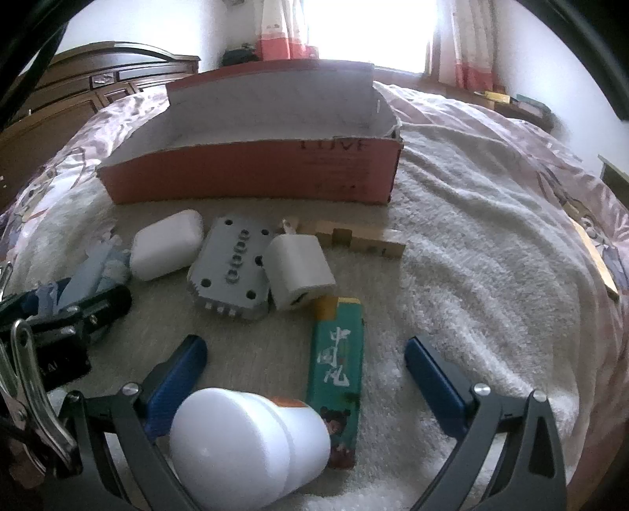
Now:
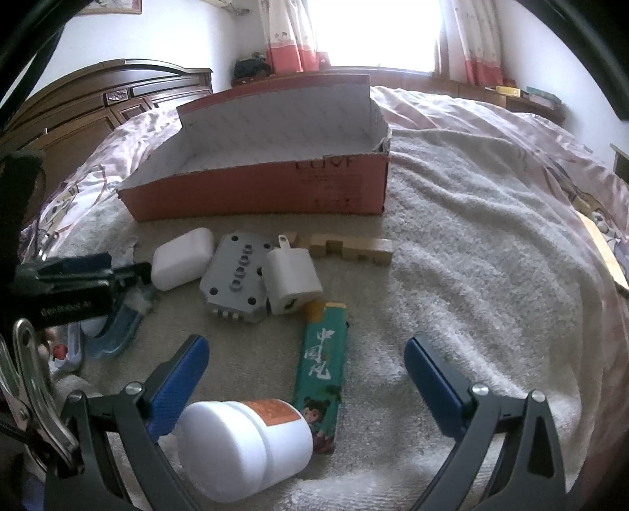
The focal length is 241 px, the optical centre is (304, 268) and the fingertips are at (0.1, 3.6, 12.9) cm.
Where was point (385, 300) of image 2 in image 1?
[398, 296]
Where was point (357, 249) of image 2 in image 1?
[369, 240]
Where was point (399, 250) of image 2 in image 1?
[408, 243]
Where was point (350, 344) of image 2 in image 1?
[366, 344]
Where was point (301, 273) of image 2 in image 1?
[311, 263]
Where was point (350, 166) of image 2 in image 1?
[361, 149]
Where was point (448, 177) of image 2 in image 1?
[449, 173]
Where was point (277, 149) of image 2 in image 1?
[270, 132]
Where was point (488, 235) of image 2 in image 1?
[491, 232]
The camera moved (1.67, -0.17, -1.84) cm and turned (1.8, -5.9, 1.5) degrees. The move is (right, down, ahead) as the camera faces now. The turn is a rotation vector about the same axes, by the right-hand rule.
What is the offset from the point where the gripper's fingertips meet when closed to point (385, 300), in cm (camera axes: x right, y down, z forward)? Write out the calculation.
In image 1: (398, 296)
Lens distortion: small
Without the rotation = (398, 296) rotated by (-1.8, 5.9, -1.5) degrees = (429, 302)
Disparity in x = 429 − 385 = 44 px
Pixels from centre = 429 − 304 = 125 px
Depth = (focal length × move right − pixels from centre × move ahead) ÷ disparity = (241 × 1.67 − 125 × (-1.84)) ÷ 44 = (402.47 − (-230)) ÷ 44 = 632.47 ÷ 44 = 14.4 cm
Right of the camera ≈ 5.1 cm
Down from the camera ≈ 2.0 cm
Offset = (right, down, depth) − fingertips = (5.1, 2.0, 14.4) − (0.1, 3.6, 12.9) = (5.0, -1.6, 1.5) cm
Between the fingers? no
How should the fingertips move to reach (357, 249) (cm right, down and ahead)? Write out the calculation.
In image 1: (369, 240)
Lens distortion: small
Without the rotation = (369, 240) rotated by (-1.8, 5.9, -1.5) degrees = (396, 245)
Disparity in x = 396 − 357 = 39 px
Pixels from centre = 396 − 304 = 92 px
Depth = (focal length × move right − pixels from centre × move ahead) ÷ disparity = (241 × 1.67 − 92 × (-1.84)) ÷ 39 = (402.47 − (-169.28)) ÷ 39 = 571.75 ÷ 39 = 14.7 cm
Right of the camera = (x − centre x) × depth ÷ focal length = (357 − 304) × 14.7 ÷ 241 = 3.2 cm
Down from the camera = (y − centre y) × depth ÷ focal length = (249 − 268) × 14.7 ÷ 241 = -1.2 cm
Offset = (right, down, depth) − fingertips = (3.2, -1.2, 14.7) − (0.1, 3.6, 12.9) = (3.1, -4.8, 1.8) cm
Between the fingers? no
